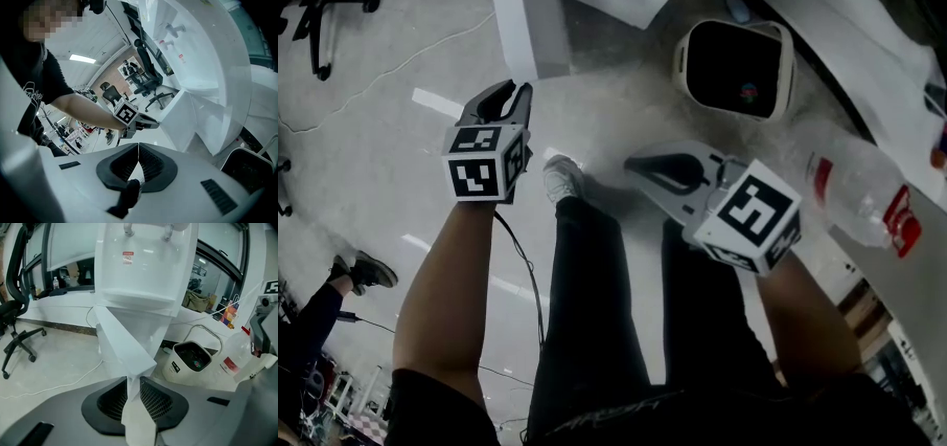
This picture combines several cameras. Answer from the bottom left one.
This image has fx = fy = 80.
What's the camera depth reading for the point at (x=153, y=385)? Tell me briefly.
Depth: 74 millimeters.
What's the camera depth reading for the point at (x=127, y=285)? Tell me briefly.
Depth: 238 millimeters.
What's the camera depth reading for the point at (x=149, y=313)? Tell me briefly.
Depth: 300 millimeters.
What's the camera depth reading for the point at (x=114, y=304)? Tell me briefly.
Depth: 251 millimeters.
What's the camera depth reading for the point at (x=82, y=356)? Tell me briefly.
Depth: 489 millimeters.
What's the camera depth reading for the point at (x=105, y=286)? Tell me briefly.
Depth: 226 millimeters.
